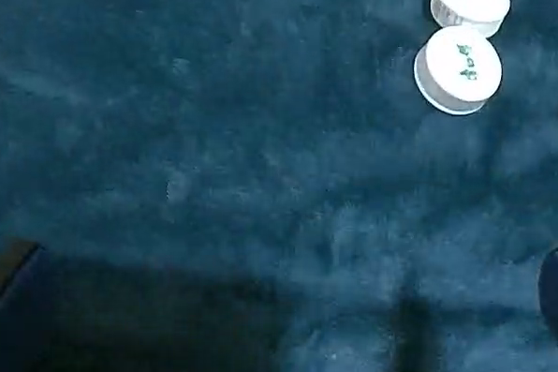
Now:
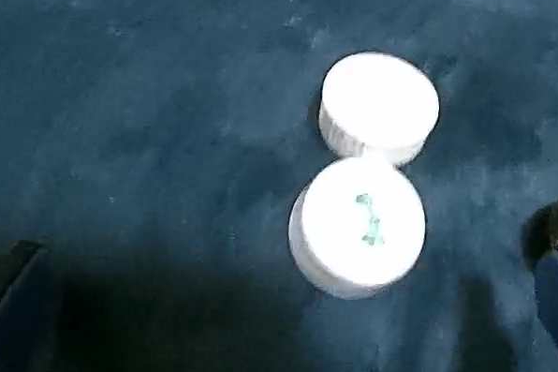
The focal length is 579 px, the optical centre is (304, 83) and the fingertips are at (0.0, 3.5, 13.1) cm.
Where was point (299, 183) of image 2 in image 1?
[419, 43]
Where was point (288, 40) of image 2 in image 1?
out of view
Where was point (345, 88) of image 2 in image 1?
out of view
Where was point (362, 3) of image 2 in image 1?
out of view
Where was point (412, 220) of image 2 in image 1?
[494, 67]
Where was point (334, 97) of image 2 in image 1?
out of view
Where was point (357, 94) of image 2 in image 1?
out of view
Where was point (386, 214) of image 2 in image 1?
[477, 59]
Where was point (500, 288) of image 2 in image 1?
[548, 128]
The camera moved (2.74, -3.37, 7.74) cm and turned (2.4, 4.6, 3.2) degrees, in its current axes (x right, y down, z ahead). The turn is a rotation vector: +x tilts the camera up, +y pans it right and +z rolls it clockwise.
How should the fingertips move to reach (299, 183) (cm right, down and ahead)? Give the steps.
Match in image 1: (419, 43)
Lens distortion: small
Without the rotation = (419, 43) rotated by (-2.4, -4.6, -3.2) degrees = (369, 63)
Shift in y = 63 - 183 = -120 px
Pixels from centre = 63 - 83 = -20 px
Depth = (focal length · move down - pixels from centre · move ahead) / shift = (579 · (-3.37) - (-20) · 7.74) / (-120) = (-1951.23 - (-154.8)) / (-120) = -1796.43 / (-120) = 15.0 cm
Right of the camera = (x - centre x) · depth / focal length = (299 - 304) · 15.0 / 579 = -0.1 cm
Down from the camera = (y - centre y) · depth / focal length = (183 - 83) · 15.0 / 579 = 2.6 cm
Offset = (right, down, depth) - fingertips = (-0.1, 2.6, 15.0) - (0.0, 3.5, 13.1) = (-0.1, -0.9, 1.9) cm
Between the fingers? no
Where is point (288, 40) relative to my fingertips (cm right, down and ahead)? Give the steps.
Match in image 1: out of view, so can't triangulate
Estimated depth ≈ 18.0 cm
Right of the camera = (x - centre x) · depth / focal length = (288 - 304) · 18.0 / 579 = -0.5 cm
Down from the camera = (y - centre y) · depth / focal length = (40 - 83) · 18.0 / 579 = -1.3 cm
Offset = (right, down, depth) - fingertips = (-0.5, -1.3, 18.0) - (0.0, 3.5, 13.1) = (-0.5, -4.8, 4.9) cm
Between the fingers? no
